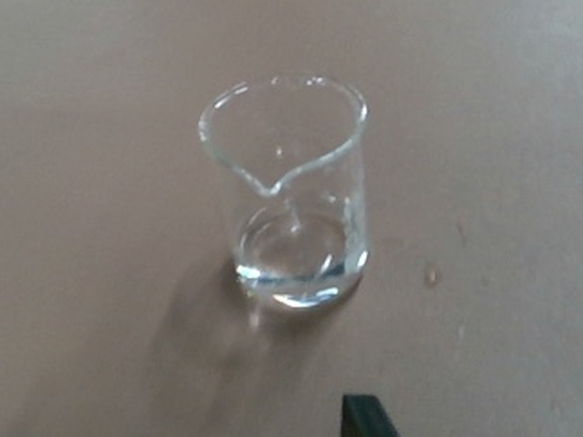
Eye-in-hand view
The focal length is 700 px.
What does the arm have to do, in the gripper's frame, to bring its fingertips to the cup at (x=282, y=136)? -> 51 mm to the right / 52 mm up / 132 mm forward.
